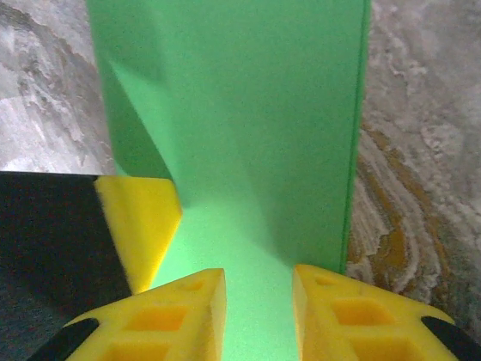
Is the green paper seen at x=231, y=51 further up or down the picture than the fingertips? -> Up
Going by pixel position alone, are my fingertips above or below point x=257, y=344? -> Above
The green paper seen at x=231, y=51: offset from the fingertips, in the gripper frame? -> 0.3 in to the left, 2.3 in up, 0.9 in forward
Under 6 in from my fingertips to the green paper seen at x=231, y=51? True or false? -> True
